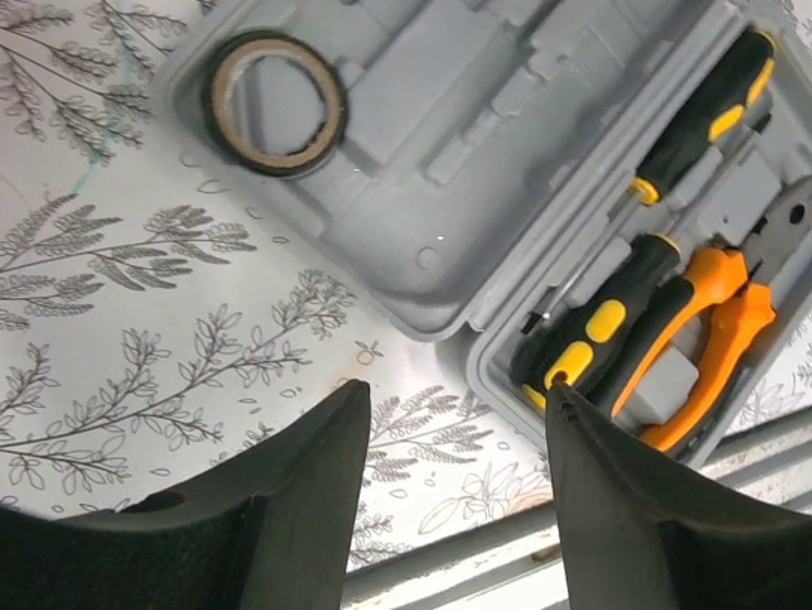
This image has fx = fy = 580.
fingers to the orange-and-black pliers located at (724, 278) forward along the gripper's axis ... 88 millimetres
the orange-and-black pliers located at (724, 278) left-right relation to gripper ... right
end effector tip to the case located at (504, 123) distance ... 116 millimetres
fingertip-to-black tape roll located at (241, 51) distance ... 128 millimetres
